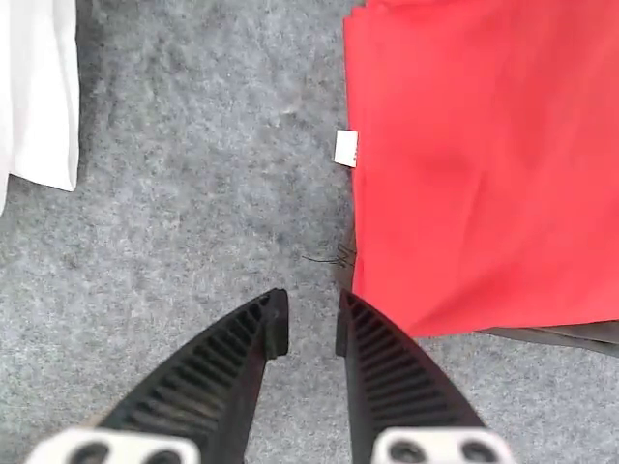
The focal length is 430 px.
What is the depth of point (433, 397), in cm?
8.9
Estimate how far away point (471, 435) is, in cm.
7.6
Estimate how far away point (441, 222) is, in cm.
17.8
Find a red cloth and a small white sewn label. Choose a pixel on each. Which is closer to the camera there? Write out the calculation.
Red cloth: pixel (485, 101), depth ≈ 16.4 cm
Small white sewn label: pixel (346, 139), depth ≈ 18.7 cm
Comparison: 16.4 < 18.7
Closer to the camera: red cloth
